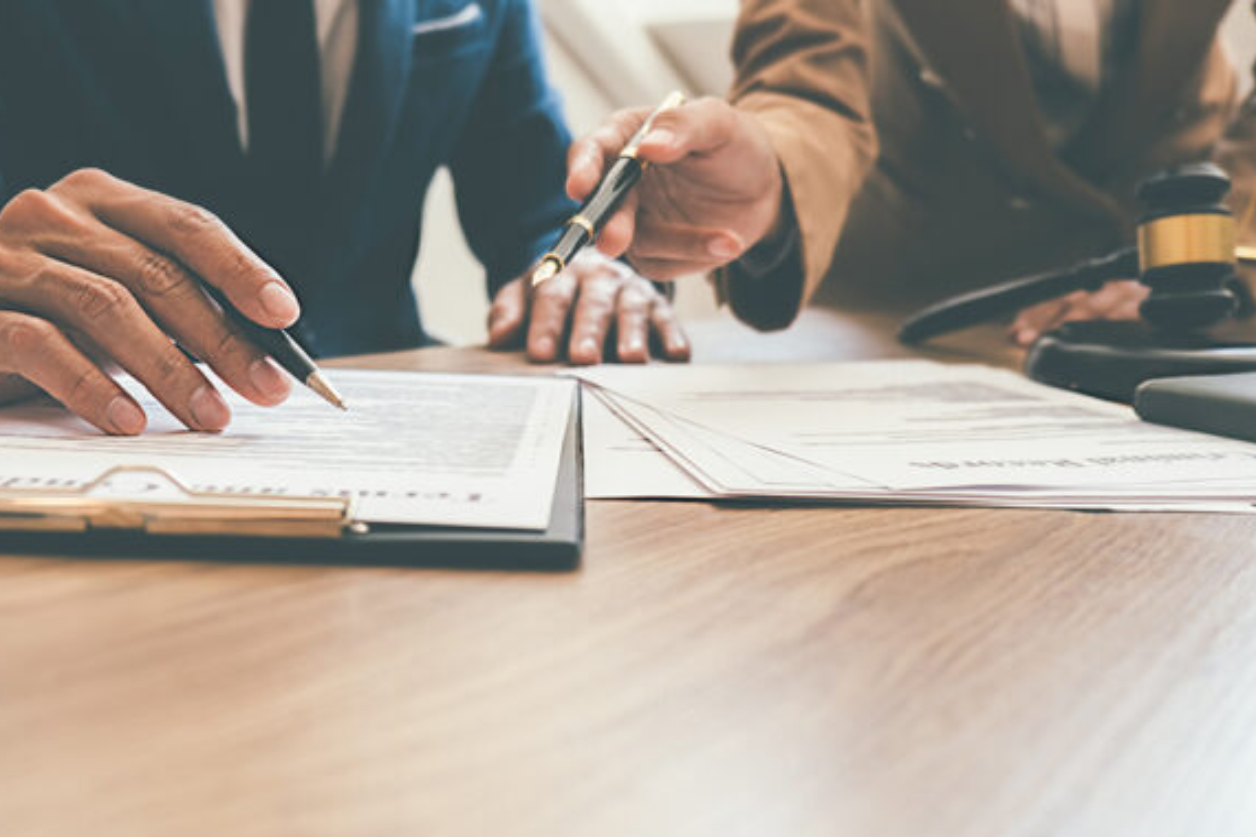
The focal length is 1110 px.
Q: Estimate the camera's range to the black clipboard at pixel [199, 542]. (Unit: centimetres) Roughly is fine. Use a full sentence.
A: The black clipboard at pixel [199, 542] lies at roughly 27 centimetres from the camera.
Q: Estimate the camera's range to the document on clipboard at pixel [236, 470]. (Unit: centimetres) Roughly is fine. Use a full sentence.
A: The document on clipboard at pixel [236, 470] lies at roughly 32 centimetres from the camera.
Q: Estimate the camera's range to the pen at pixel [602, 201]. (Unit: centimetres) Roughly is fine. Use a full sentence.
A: The pen at pixel [602, 201] lies at roughly 53 centimetres from the camera.
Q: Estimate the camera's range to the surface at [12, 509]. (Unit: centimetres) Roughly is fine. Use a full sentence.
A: The surface at [12, 509] lies at roughly 27 centimetres from the camera.
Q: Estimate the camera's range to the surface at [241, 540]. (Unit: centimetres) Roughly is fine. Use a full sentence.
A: The surface at [241, 540] lies at roughly 27 centimetres from the camera.
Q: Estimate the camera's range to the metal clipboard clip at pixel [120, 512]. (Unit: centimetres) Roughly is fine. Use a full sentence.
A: The metal clipboard clip at pixel [120, 512] lies at roughly 27 centimetres from the camera.
